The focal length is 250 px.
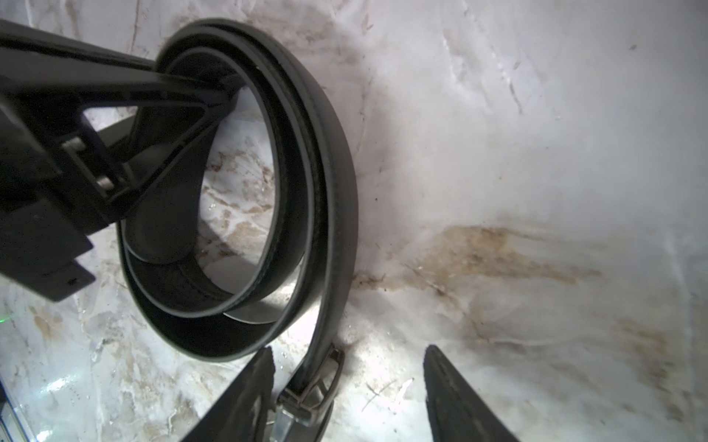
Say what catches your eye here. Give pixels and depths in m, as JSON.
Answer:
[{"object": "coiled belt", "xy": [329, 183], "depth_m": 0.100}, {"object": "buckle", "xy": [318, 382], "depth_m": 0.118}]

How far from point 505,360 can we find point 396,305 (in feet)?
0.16

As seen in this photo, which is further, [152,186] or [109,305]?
[109,305]

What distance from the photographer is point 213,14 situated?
0.493 feet

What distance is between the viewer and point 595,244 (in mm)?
92

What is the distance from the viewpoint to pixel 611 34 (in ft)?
0.29

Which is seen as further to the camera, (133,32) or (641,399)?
(133,32)

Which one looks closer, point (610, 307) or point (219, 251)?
point (610, 307)

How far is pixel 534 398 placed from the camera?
100mm

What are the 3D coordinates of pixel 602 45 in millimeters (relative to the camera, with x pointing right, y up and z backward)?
(92, 59, -90)

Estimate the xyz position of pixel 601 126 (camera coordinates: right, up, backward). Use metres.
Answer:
(0.093, 0.032, -0.091)

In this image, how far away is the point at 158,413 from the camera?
0.18 metres

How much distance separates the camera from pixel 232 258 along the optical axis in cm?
15.1

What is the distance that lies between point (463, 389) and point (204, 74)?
0.544 feet

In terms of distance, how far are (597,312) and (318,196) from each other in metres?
0.11

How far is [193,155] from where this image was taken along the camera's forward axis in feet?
0.48

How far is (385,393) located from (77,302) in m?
0.26

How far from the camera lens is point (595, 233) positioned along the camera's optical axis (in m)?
0.09
